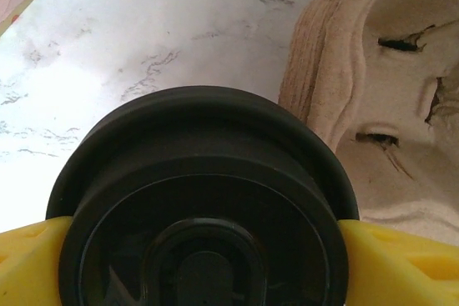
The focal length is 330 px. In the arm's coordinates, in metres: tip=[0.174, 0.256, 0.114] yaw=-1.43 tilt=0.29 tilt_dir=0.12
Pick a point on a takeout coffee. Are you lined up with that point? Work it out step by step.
Takeout coffee: pixel (204, 182)
Spot straight below the gripper: (207, 233)
Gap right in the picture ~ 0.000 m
Gap up in the picture ~ 0.021 m
Picture right, in the arm's axes = (cos(yaw), sin(yaw)) = (cos(-1.43), sin(-1.43)) = (0.140, -0.990)
Picture up, in the arm's axes = (-sin(yaw), cos(yaw)) = (0.990, 0.140)
Move = gap right * picture right + gap up * picture up = 0.000 * (0.140, -0.990) + 0.021 * (0.990, 0.140) = (0.021, 0.003) m
Target = tip + move = (0.174, 0.256) + (0.021, 0.003) = (0.195, 0.259) m
Length of the move = sqrt(0.021**2 + 0.003**2) = 0.021 m
Lined up (within 0.02 m)? 0.021 >= 0.02, so no
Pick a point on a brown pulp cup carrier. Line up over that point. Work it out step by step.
Brown pulp cup carrier: pixel (390, 72)
Spot straight below the gripper: (207, 233)
Gap right in the picture ~ 0.087 m
Gap up in the picture ~ 0.041 m
Picture right, in the arm's axes = (cos(yaw), sin(yaw)) = (cos(-1.43), sin(-1.43)) = (0.140, -0.990)
Picture up, in the arm's axes = (-sin(yaw), cos(yaw)) = (0.990, 0.140)
Move = gap right * picture right + gap up * picture up = 0.087 * (0.140, -0.990) + 0.041 * (0.990, 0.140) = (0.053, -0.080) m
Target = tip + move = (0.174, 0.256) + (0.053, -0.080) = (0.227, 0.176) m
Length of the move = sqrt(0.053**2 + (-0.080)**2) = 0.096 m
Already lined up (within 0.02 m)? 0.096 >= 0.02, so no
